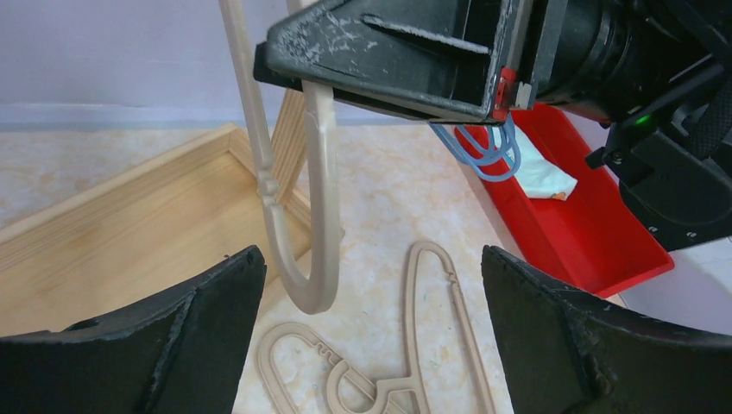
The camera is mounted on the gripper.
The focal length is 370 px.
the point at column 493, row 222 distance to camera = 701mm
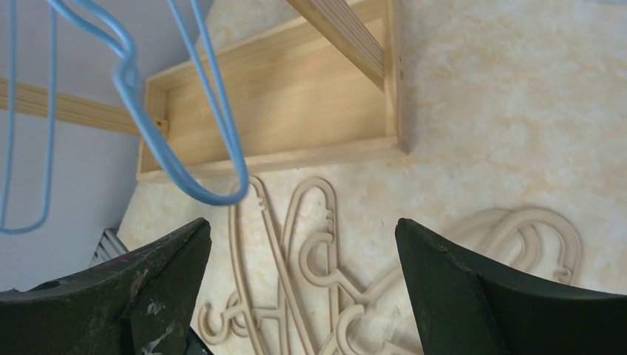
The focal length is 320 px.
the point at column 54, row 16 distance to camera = 546mm
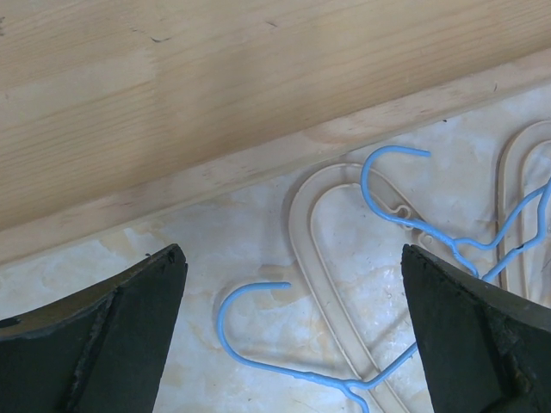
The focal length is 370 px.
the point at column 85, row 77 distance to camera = 231mm
